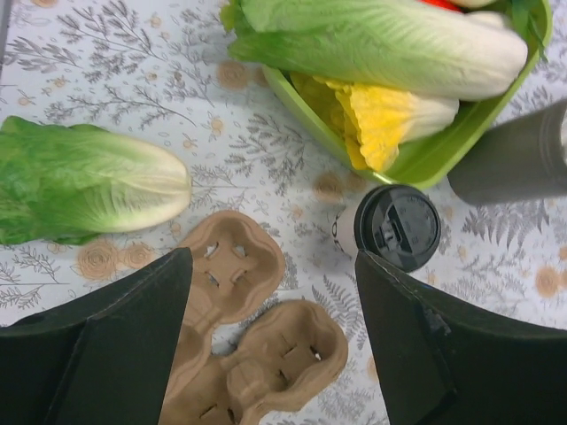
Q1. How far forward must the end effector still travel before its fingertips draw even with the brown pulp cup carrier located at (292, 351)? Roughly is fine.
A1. 5 centimeters

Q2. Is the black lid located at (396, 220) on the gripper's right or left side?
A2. right

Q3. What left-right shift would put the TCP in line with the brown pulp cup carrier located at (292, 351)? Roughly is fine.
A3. right 2 centimeters

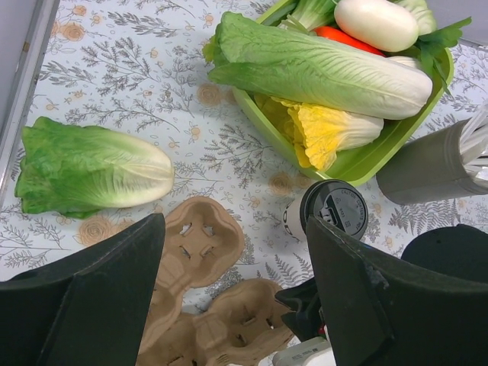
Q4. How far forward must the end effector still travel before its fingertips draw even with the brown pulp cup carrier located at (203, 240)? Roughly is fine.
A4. 13 centimeters

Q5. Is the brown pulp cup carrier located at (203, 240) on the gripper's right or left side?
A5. left

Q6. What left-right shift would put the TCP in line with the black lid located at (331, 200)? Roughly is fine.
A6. right 11 centimeters

